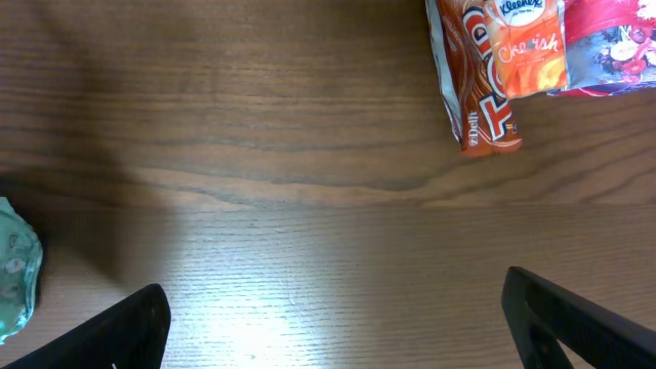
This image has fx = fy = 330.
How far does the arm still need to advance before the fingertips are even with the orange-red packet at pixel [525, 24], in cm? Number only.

19.0

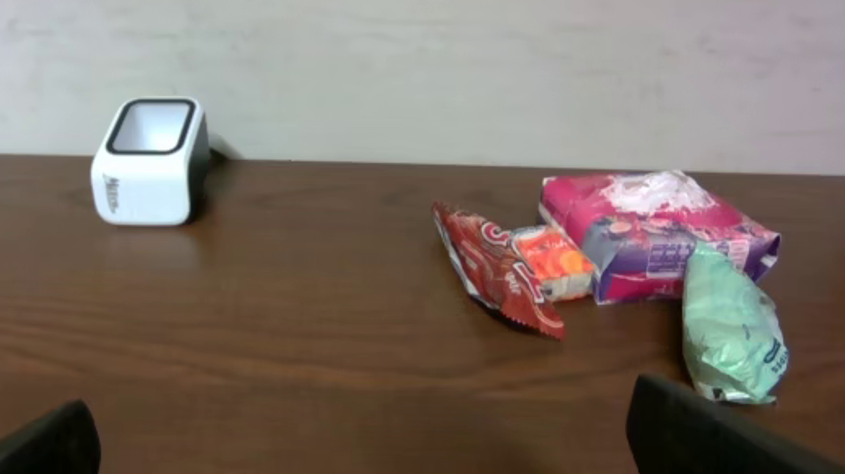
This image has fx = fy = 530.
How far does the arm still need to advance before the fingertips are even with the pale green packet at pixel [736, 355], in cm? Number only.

16.5

